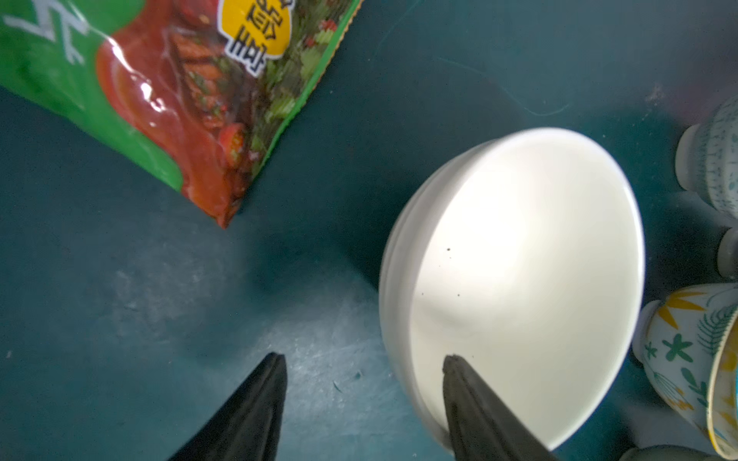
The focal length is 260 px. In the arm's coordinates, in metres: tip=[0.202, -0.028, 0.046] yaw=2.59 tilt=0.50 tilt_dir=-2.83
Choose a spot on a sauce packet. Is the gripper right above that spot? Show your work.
Sauce packet: pixel (160, 100)
Where the gripper would land: (340, 322)
Offset right in the image ~ -0.059 m
Offset up in the image ~ 0.087 m
Image right, in the arm's axes = (cos(yaw), sin(yaw)) = (cos(2.59), sin(2.59)) = (-0.852, 0.524)
Image up, in the arm's axes = (-sin(yaw), cos(yaw)) = (-0.524, -0.852)
Move = offset right * image right + offset up * image up = -0.059 * (-0.852, 0.524) + 0.087 * (-0.524, -0.852) = (0.005, -0.105) m
New position = tip + move = (0.202, -0.028) + (0.005, -0.105) = (0.207, -0.133) m
Length of the move = sqrt(0.005**2 + (-0.105)**2) = 0.105 m
Lined up (within 0.02 m)? 0.105 >= 0.02, so no
